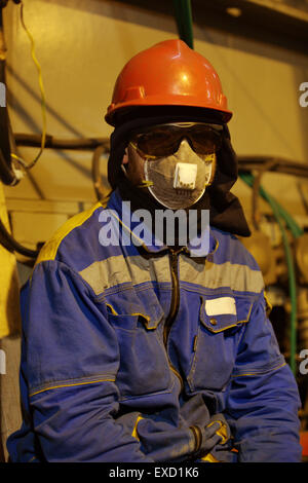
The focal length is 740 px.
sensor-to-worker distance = 130 cm
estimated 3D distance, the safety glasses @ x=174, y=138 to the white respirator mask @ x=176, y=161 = 4 cm
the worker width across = 43 cm
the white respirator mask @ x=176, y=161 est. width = 15 cm
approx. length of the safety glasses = 16 cm
